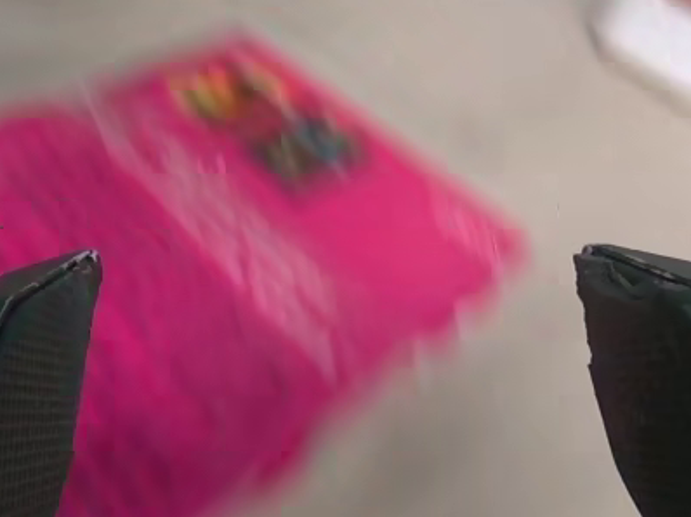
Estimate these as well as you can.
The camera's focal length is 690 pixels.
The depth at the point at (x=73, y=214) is 0.195 metres.
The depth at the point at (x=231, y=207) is 0.215 metres.
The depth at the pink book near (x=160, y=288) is 0.187 metres.
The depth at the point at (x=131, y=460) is 0.153 metres.
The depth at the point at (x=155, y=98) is 0.240 metres.
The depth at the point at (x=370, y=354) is 0.195 metres.
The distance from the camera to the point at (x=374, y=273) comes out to 0.215 metres.
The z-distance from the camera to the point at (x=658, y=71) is 0.375 metres.
